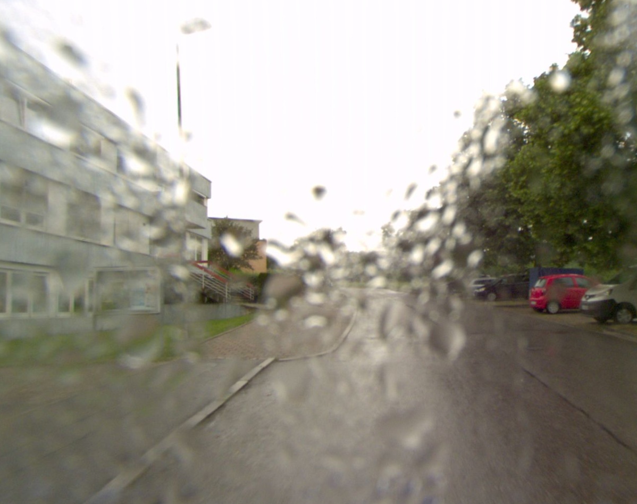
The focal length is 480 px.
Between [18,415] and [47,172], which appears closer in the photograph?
[18,415]

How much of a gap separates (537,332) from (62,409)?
11449mm

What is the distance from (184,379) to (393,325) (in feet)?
32.4

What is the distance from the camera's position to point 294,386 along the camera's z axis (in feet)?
26.4

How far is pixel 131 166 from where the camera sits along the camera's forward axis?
83.9ft

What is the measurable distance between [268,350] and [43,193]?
1237 cm

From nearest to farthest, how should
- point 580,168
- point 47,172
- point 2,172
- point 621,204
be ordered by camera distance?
point 580,168
point 621,204
point 2,172
point 47,172

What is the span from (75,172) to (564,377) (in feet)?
65.3

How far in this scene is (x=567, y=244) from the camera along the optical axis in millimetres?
12119

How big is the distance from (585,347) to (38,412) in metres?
10.1

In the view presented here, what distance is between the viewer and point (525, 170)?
13969 millimetres

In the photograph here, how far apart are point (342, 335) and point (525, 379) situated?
24.8 ft

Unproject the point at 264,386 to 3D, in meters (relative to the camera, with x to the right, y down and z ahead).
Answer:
(-0.80, 2.26, 8.22)

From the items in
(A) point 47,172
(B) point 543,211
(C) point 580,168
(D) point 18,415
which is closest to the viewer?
(D) point 18,415

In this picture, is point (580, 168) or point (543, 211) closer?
point (580, 168)

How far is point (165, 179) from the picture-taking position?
95.2 feet

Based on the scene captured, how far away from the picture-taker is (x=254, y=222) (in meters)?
73.9

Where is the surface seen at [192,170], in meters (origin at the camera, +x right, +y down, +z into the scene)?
(-7.32, -4.92, 32.27)

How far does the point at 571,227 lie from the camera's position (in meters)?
12.2

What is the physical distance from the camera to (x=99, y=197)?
74.5ft

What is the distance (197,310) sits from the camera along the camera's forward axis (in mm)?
25957

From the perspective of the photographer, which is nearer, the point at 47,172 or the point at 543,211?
the point at 543,211

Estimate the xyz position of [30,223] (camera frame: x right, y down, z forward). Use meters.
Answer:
(-9.89, -0.91, 19.43)
